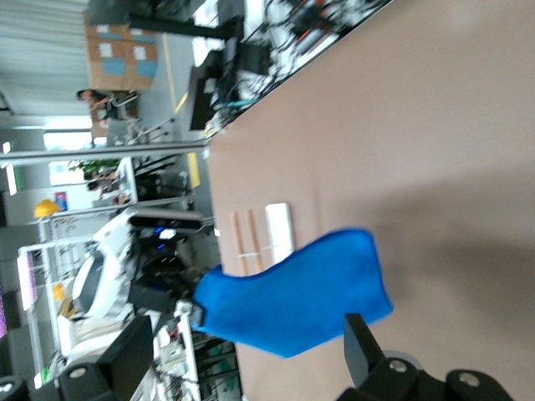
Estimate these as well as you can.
Give me the side offset to the bright blue towel at 282,311, measured from the fingertips. Use cm. Answer in JSON. Count right as positive. Answer: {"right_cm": 3.1}
How far in the gripper's pointing direction does the bright blue towel at 282,311 lie beyond the fingertips? Use cm. Answer in JSON. Answer: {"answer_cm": 25.9}
